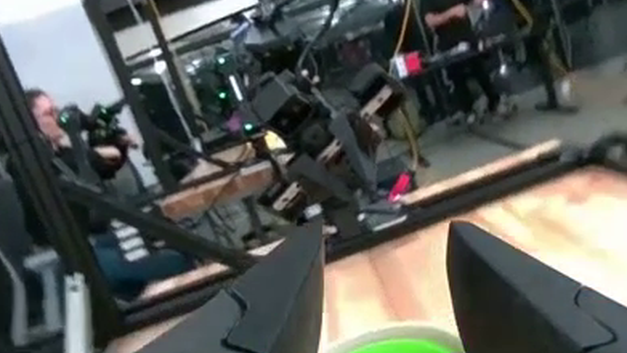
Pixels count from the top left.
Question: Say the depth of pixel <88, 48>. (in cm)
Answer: 334.0

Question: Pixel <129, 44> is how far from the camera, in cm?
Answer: 332.8

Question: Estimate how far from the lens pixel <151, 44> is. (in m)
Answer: 3.356

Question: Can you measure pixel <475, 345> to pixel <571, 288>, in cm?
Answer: 2.3

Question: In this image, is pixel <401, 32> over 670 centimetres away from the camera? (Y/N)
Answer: N

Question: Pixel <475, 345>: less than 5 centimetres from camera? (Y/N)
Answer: N

